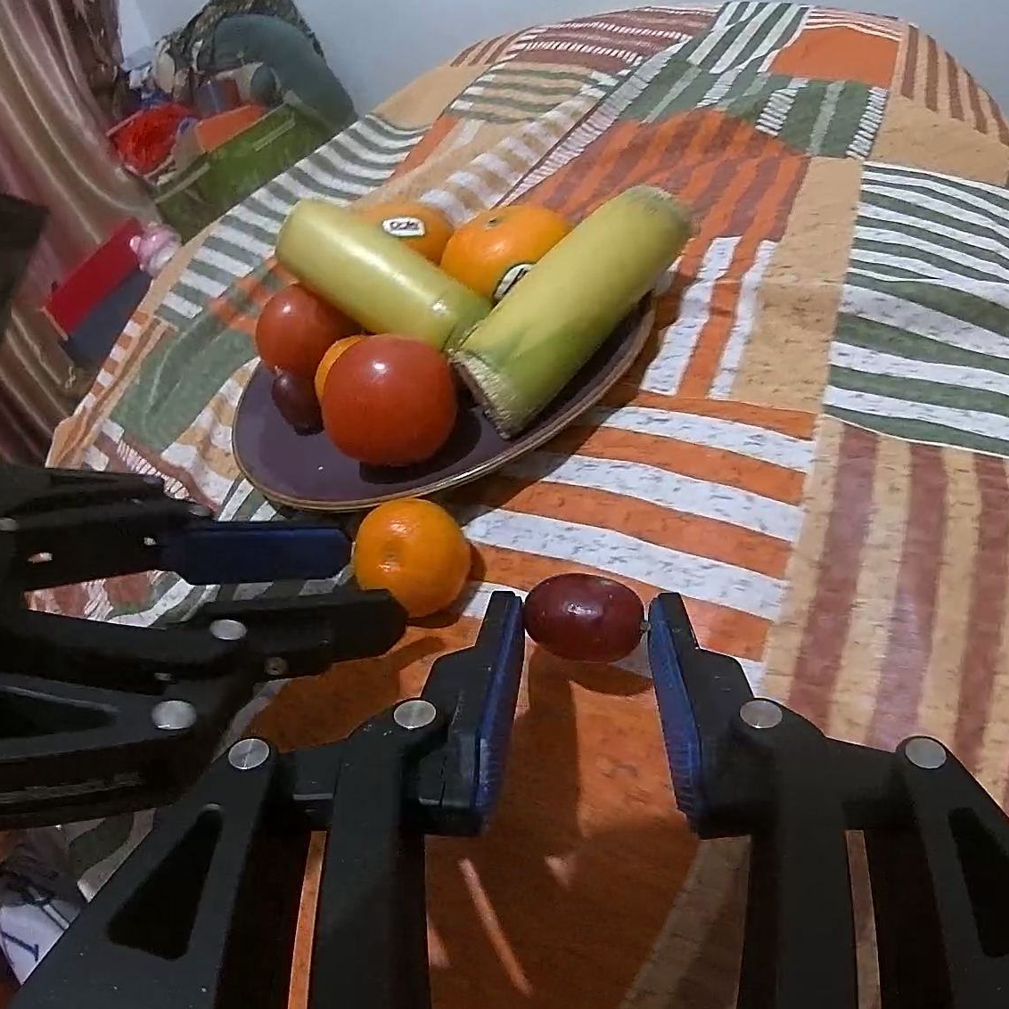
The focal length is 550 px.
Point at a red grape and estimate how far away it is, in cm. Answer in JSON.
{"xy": [584, 619], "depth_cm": 11.2}
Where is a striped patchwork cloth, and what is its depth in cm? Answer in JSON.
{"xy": [909, 422], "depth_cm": 16.6}
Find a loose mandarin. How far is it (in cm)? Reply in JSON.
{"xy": [412, 556], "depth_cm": 14.1}
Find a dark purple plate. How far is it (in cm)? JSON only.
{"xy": [419, 476], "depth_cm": 17.6}
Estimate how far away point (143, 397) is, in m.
0.28
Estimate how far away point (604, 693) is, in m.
0.13
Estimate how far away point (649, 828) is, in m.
0.10
